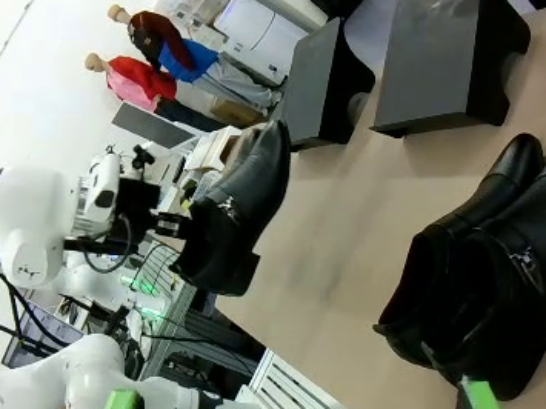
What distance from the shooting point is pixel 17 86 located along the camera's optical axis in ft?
11.58

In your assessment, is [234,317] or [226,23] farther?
[226,23]

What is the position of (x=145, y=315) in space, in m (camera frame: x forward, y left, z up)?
(2.126, 0.505, -0.435)

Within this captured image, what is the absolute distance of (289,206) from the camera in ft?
3.71

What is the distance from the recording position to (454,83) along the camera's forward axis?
661mm

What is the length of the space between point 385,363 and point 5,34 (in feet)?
12.22

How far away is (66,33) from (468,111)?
11.857ft

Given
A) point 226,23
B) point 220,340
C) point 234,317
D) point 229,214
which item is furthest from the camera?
point 226,23

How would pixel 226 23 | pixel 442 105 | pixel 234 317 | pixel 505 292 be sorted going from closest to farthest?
pixel 505 292 < pixel 442 105 < pixel 234 317 < pixel 226 23

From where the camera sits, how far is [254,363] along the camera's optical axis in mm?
2239

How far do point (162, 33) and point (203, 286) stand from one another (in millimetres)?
3308

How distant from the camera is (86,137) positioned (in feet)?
12.33

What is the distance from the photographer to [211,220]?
788 mm

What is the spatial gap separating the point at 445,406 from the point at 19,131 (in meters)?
3.67

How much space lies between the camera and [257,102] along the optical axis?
14.958ft

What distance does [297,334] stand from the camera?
846mm

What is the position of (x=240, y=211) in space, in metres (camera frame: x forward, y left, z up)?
(0.777, 0.045, -0.009)

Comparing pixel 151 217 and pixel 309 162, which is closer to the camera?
pixel 151 217

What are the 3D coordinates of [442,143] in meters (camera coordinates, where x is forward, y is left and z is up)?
(0.756, -0.237, 0.087)

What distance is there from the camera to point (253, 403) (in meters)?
1.12

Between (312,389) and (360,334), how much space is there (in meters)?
0.33

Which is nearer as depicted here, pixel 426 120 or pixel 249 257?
pixel 426 120

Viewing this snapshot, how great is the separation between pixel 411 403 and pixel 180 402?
0.56 m
